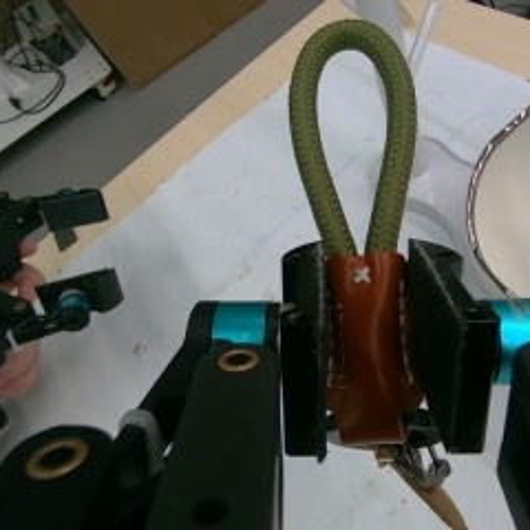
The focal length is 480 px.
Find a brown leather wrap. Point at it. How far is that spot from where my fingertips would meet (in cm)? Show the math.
Where the fingertips would meet: pixel (355, 292), depth ≈ 11.2 cm
Brown leather wrap: pixel (374, 391), depth ≈ 9.7 cm
Forward = object depth - fingertip depth = 9.7 - 11.2 = -1.5 cm
Right of the fingertips ≈ 0.3 cm
Down from the fingertips ≈ 1.9 cm
Total distance = √(forward² + right² + down²) = √((-1.5)² + 0.3² + 1.9²) = 2.4 cm
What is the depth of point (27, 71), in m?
1.81
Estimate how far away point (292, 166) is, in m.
0.41
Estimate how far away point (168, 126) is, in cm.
153.0
